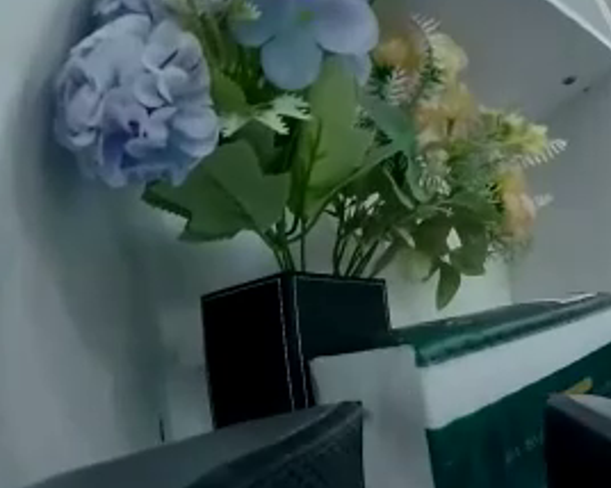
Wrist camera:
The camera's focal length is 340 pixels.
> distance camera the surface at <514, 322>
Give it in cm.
~10.7 cm
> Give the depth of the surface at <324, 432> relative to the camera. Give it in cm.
~8.0 cm
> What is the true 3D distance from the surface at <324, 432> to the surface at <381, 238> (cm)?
~14.0 cm
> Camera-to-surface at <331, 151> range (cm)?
~13.8 cm
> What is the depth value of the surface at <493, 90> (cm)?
~28.9 cm
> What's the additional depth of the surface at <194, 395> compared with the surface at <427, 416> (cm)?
~16.3 cm
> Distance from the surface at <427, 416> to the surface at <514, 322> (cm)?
~5.2 cm
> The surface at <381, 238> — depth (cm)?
~20.4 cm
